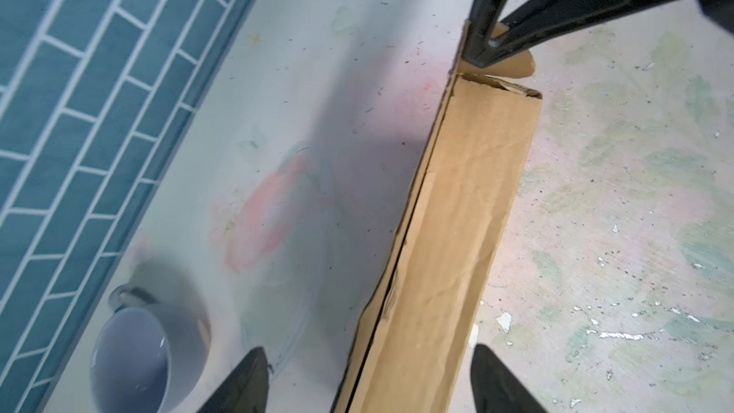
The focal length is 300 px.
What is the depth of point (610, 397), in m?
0.27
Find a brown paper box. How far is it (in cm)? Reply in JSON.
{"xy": [419, 313], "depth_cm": 16.8}
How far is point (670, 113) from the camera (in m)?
0.28
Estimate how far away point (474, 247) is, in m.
0.17
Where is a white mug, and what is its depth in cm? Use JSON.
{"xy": [149, 347], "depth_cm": 40.4}
